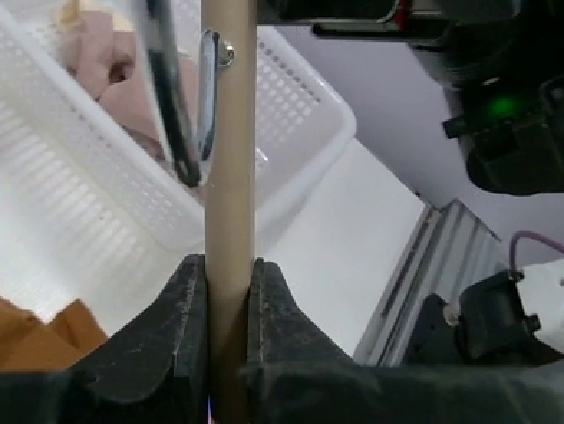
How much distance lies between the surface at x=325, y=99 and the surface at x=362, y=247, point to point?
about 175 millimeters

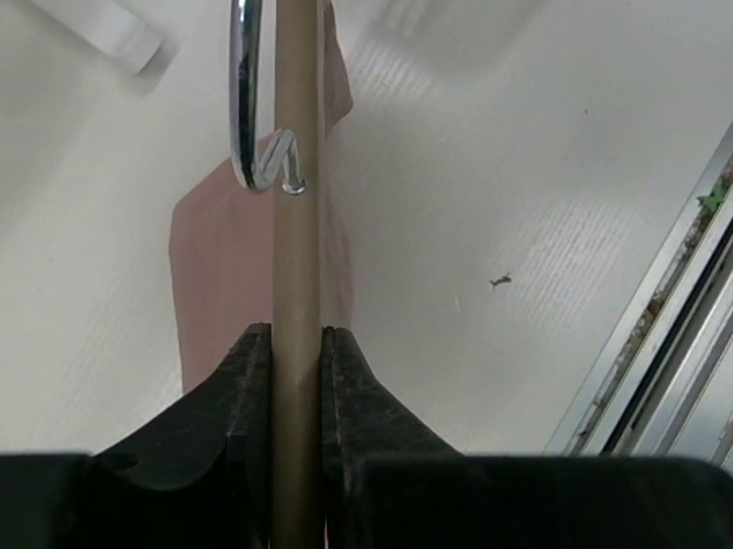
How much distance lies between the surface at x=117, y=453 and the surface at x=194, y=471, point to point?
about 14 millimeters

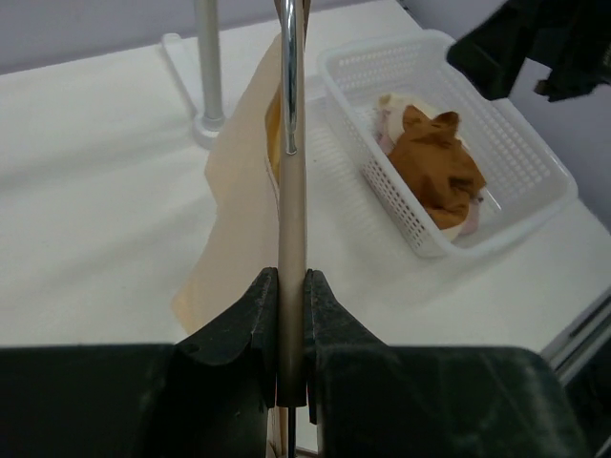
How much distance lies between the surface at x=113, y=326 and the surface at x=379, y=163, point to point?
about 358 millimeters

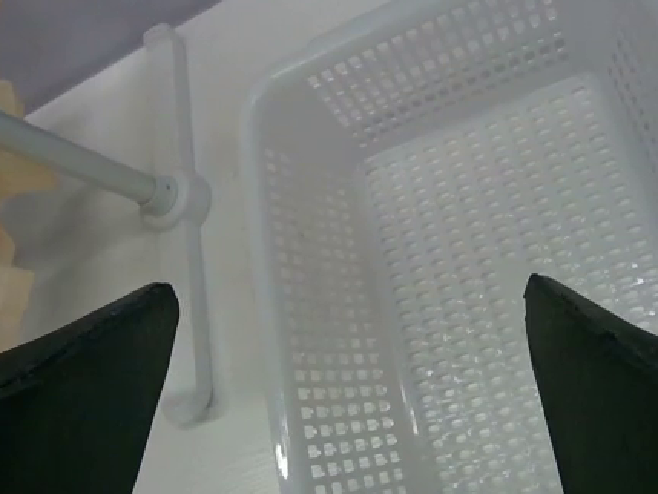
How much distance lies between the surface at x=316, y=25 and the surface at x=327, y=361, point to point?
about 308 millimeters

